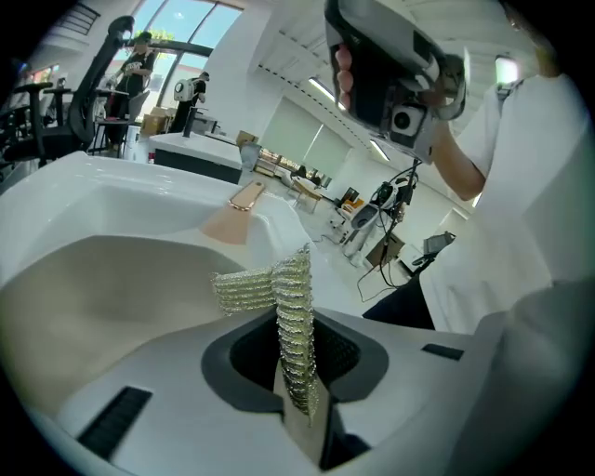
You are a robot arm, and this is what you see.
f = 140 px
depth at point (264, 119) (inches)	130.1
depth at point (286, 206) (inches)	10.7
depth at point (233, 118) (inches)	117.0
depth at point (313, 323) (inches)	3.3
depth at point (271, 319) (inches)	3.3
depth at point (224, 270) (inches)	4.5
